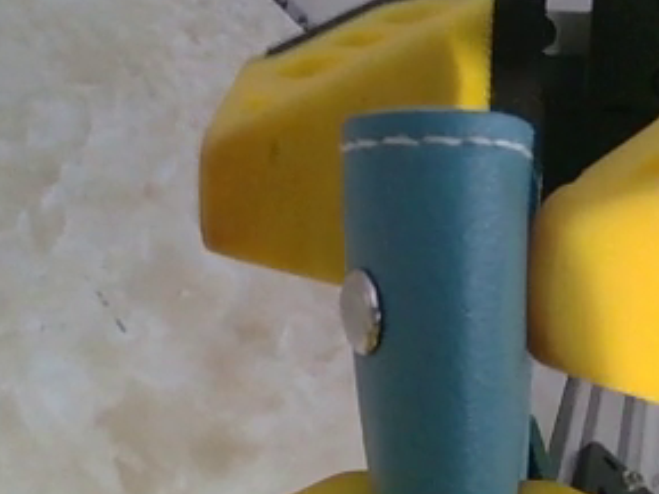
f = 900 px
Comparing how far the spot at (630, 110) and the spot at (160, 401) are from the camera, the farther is the spot at (160, 401).
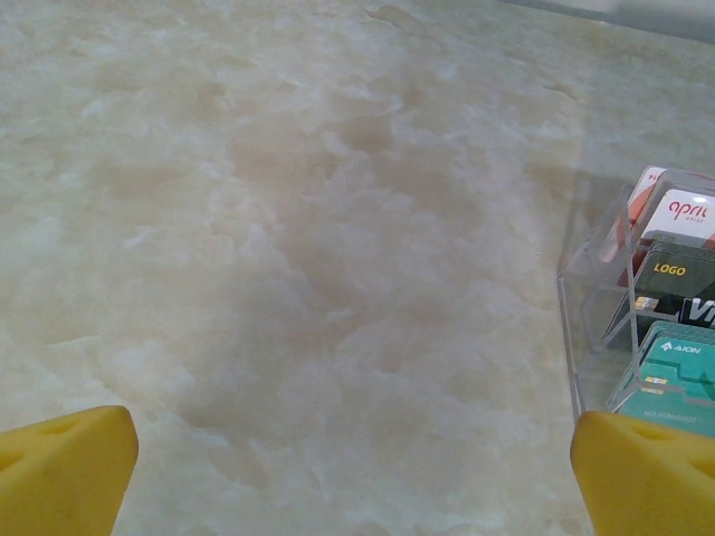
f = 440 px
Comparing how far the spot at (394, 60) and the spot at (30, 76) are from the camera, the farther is the spot at (394, 60).
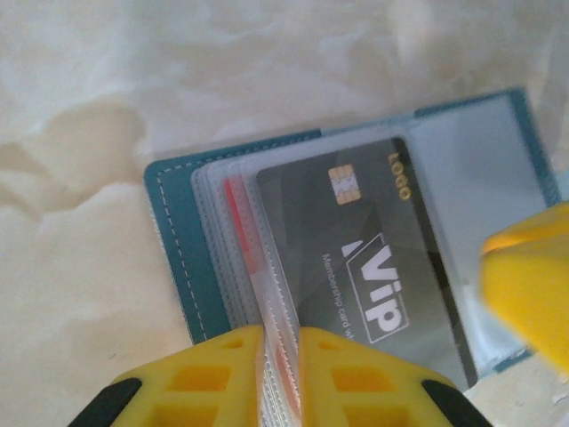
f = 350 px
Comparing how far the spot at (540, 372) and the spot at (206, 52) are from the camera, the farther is the spot at (540, 372).
